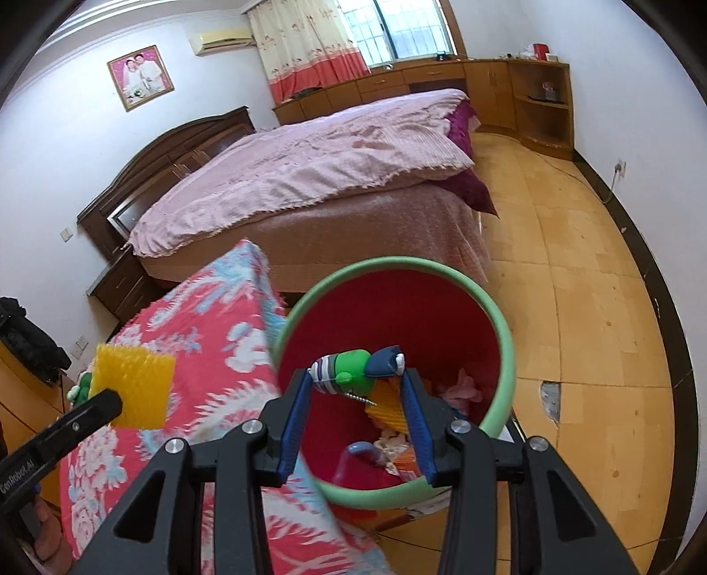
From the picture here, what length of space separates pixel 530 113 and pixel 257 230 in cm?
231.0

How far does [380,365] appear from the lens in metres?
0.112

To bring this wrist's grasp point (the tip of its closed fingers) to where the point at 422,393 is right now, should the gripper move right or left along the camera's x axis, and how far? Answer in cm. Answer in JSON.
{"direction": "right", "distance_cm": 2.4}

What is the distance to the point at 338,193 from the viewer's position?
25.15 inches

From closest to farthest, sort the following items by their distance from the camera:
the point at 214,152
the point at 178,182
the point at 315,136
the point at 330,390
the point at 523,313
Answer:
the point at 330,390, the point at 523,313, the point at 315,136, the point at 178,182, the point at 214,152

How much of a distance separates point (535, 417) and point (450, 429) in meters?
0.701

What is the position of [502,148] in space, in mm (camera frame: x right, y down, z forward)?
(1209, -1296, 1694)

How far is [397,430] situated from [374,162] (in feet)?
1.900

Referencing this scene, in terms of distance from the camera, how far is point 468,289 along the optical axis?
0.769ft

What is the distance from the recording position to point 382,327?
1.164 feet

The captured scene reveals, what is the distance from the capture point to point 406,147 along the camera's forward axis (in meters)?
0.561

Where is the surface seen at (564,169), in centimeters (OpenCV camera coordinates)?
(148.8, -97.6, 129.6)

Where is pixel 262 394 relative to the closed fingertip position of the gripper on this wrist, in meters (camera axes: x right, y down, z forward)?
(-0.077, 0.035, 0.076)

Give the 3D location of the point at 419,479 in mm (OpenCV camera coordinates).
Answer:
(42, 110, 146)

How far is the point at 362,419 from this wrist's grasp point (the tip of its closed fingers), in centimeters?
29.7

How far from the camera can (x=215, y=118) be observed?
1972 mm

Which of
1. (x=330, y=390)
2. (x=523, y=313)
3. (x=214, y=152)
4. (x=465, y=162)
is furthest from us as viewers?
(x=214, y=152)

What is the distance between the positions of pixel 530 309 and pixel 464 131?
87.1 centimetres

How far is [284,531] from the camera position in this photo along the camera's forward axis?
12.5cm

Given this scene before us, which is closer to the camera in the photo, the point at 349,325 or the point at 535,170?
the point at 349,325

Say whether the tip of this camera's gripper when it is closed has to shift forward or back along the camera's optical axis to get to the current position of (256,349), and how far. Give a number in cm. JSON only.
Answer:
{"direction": "forward", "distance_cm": 11.4}

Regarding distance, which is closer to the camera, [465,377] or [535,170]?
[465,377]

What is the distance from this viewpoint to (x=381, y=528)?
0.491m

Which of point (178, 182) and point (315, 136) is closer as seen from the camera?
point (315, 136)

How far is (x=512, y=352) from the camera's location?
178 mm

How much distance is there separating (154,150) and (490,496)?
8.687 ft

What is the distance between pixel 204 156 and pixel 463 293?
2.618 m
